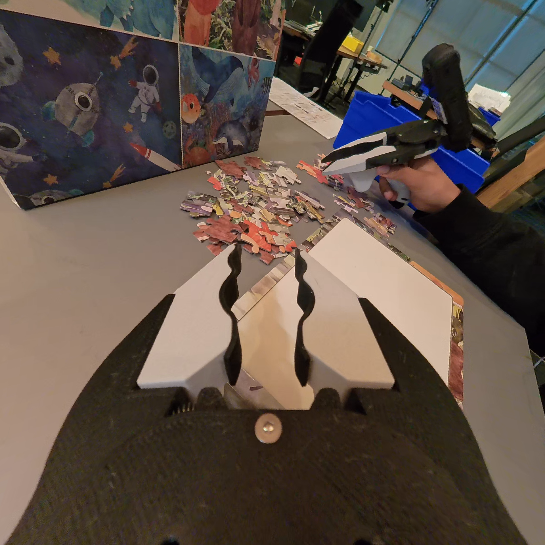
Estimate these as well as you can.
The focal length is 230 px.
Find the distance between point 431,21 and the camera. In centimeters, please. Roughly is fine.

428 centimeters

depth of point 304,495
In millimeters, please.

41 millimeters

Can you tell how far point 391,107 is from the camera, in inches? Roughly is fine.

22 inches

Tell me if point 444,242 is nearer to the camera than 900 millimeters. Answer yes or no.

Yes

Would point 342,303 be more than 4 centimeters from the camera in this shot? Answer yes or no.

Yes

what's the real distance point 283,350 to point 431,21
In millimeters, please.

6948 millimeters

